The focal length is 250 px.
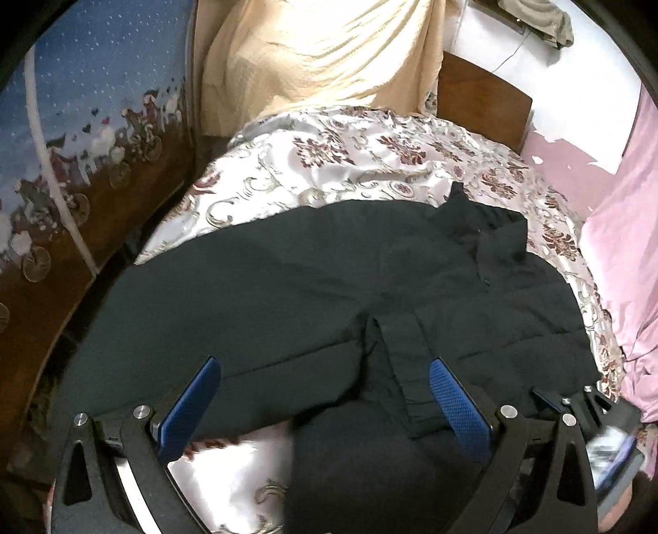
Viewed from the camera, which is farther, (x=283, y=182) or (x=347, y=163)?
(x=347, y=163)

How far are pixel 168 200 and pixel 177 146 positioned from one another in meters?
0.227

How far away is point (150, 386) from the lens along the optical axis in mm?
137

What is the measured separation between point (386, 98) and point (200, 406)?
127.0 centimetres

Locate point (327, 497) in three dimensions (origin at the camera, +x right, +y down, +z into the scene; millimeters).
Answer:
(2, 144, 129)

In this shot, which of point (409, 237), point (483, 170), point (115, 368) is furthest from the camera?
point (483, 170)

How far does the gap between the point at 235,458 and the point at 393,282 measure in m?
0.217

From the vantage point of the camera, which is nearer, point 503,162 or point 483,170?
point 483,170

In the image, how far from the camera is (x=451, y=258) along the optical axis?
0.318 m

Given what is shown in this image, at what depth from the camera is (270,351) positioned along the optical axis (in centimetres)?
17.7

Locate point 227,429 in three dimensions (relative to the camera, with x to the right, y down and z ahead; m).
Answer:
(-0.063, 0.092, 0.136)

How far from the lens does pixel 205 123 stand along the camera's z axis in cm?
92.3

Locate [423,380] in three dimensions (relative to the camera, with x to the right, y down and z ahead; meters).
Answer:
(0.087, 0.083, 0.204)

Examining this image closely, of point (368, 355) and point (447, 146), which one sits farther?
point (447, 146)

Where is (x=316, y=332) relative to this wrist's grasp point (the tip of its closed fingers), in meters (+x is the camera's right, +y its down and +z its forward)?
(-0.006, 0.002, 0.066)

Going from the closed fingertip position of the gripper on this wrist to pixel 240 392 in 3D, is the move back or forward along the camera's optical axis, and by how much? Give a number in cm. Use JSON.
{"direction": "forward", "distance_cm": 2.2}

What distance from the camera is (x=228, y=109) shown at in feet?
2.857

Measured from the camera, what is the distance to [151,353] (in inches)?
6.05

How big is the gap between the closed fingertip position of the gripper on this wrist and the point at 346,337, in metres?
0.076

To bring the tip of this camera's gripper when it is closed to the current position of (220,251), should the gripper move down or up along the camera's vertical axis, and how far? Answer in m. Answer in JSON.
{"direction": "up", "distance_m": 0.069}

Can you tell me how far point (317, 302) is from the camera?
0.218 m

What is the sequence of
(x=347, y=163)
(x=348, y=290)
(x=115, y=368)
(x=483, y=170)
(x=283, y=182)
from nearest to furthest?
1. (x=115, y=368)
2. (x=348, y=290)
3. (x=283, y=182)
4. (x=347, y=163)
5. (x=483, y=170)

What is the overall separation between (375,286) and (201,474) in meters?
0.227

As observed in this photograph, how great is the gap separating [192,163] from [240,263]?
1037 mm

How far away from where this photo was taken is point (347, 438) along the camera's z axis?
0.532 feet

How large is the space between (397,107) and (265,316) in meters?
1.314

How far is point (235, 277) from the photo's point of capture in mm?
215
